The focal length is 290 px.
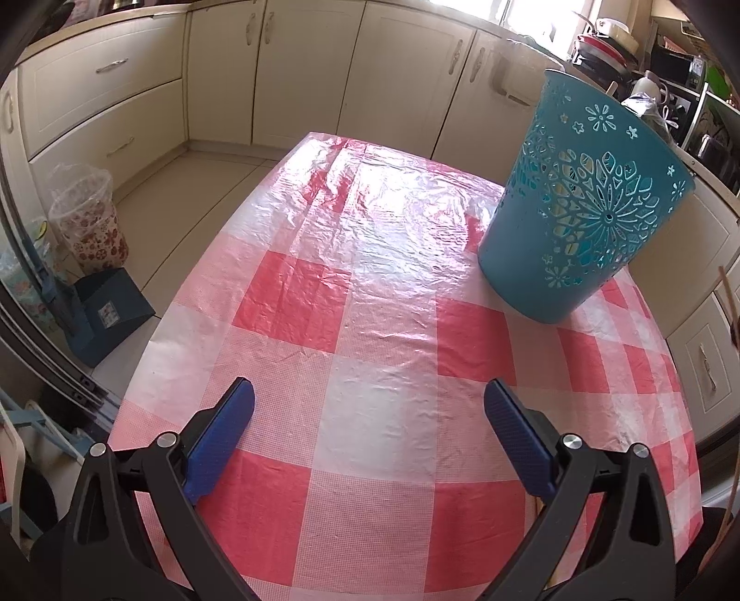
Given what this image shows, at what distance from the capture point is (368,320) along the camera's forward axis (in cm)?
15.5

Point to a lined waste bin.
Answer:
(90,217)

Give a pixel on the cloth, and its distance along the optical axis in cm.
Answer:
(379, 287), 17.2 cm

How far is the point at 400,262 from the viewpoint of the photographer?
19.1 cm

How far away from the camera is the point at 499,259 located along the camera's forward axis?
0.189 metres

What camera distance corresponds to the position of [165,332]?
116 mm

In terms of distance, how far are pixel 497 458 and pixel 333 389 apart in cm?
9.2

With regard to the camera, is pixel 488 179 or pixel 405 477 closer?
pixel 405 477

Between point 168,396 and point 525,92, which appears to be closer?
point 168,396

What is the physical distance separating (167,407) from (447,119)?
107.0 cm

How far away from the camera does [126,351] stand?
1.581 feet

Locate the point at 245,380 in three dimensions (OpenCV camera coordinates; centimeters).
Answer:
(-5.0, 3.3, 10.6)

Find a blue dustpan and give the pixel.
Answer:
(111, 315)

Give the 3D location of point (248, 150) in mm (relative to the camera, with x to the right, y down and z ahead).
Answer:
(-524, -654, 1046)

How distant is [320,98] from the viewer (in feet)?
2.775

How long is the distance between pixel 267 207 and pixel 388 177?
0.430 ft

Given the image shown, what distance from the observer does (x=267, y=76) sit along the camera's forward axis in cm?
78.0

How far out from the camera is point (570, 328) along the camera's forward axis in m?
0.193

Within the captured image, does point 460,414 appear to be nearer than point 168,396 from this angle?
No

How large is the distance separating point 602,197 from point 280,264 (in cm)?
18.9
